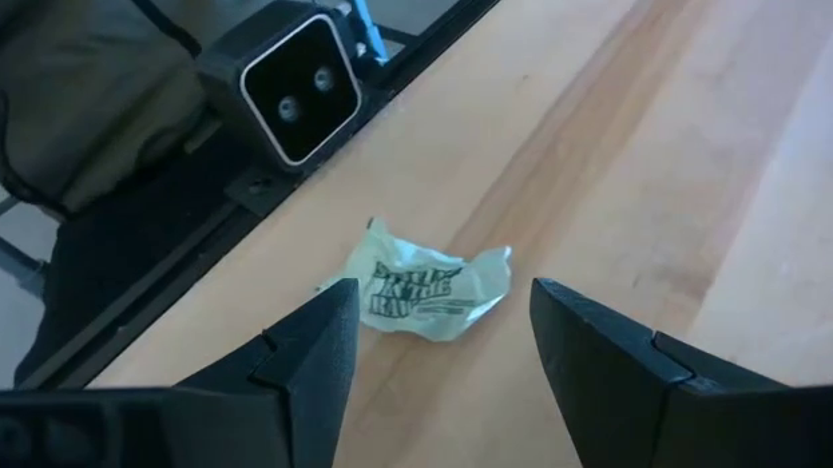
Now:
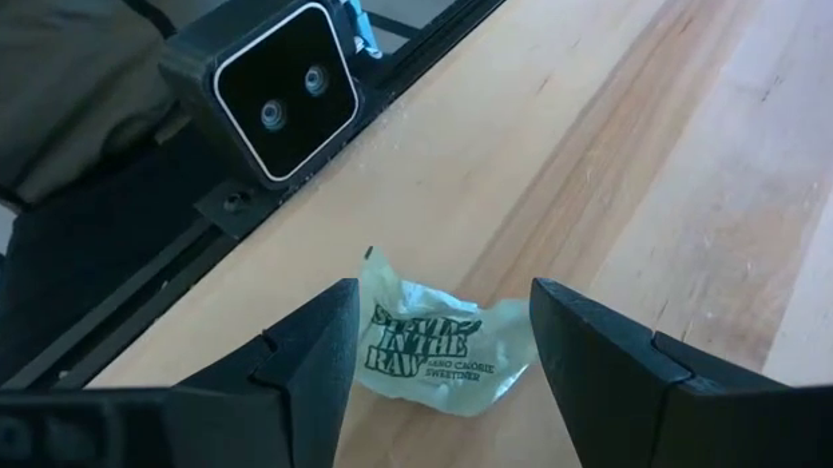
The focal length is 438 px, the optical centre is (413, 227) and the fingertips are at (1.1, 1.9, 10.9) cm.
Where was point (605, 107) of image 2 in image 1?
[577, 95]
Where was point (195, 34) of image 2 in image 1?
[223, 44]
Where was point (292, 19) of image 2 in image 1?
[303, 28]
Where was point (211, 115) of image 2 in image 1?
[239, 109]
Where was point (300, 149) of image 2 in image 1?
[312, 138]
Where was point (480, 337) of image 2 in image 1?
[462, 278]
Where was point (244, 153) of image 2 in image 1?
[265, 141]
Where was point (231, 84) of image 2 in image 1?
[255, 83]
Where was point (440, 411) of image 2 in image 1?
[430, 339]
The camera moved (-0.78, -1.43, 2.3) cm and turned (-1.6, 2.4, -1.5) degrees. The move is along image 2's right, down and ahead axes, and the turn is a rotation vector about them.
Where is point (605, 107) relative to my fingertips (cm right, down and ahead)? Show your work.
Match in image 1: (577, 95)
Lens distortion: small
With the camera's turn undone = (577, 95) rotated by (1.6, -2.4, 1.5) degrees = (561, 88)
Shift in x = 561 − 605 = -44 px
Pixels from centre = 561 − 413 = 148 px
Depth = (focal length × move right − pixels from centre × move ahead) ÷ shift = (438 × (-0.78) − 148 × 2.3) ÷ (-44) = (-341.64 − 340.4) ÷ (-44) = -682.04 ÷ (-44) = 15.5 cm
Right of the camera = (x − centre x) × depth ÷ focal length = (605 − 413) × 15.5 ÷ 438 = 6.8 cm
Down from the camera = (y − centre y) × depth ÷ focal length = (107 − 227) × 15.5 ÷ 438 = -4.2 cm
From the fingertips = (right, down, depth) − fingertips = (6.8, -4.2, 15.5) − (1.1, 1.9, 10.9) = (5.7, -6.1, 4.6) cm
Between the fingers? no
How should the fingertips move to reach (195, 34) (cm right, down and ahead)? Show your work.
Match in image 1: (223, 44)
Lens distortion: small
With the camera's turn undone = (223, 44) rotated by (1.6, -2.4, 1.5) degrees = (203, 20)
Shift in y = 20 − 34 = -14 px
Pixels from centre = 20 − 227 = -207 px
Depth = (focal length × move down − pixels from centre × move ahead) ÷ shift = (438 × (-1.43) − (-207) × 2.3) ÷ (-14) = (-626.34 − (-476.1)) ÷ (-14) = -150.24 ÷ (-14) = 10.7 cm
Right of the camera = (x − centre x) × depth ÷ focal length = (195 − 413) × 10.7 ÷ 438 = -5.3 cm
Down from the camera = (y − centre y) × depth ÷ focal length = (34 − 227) × 10.7 ÷ 438 = -4.7 cm
From the fingertips = (right, down, depth) − fingertips = (-5.3, -4.7, 10.7) − (1.1, 1.9, 10.9) = (-6.4, -6.6, -0.2) cm
Between the fingers? no
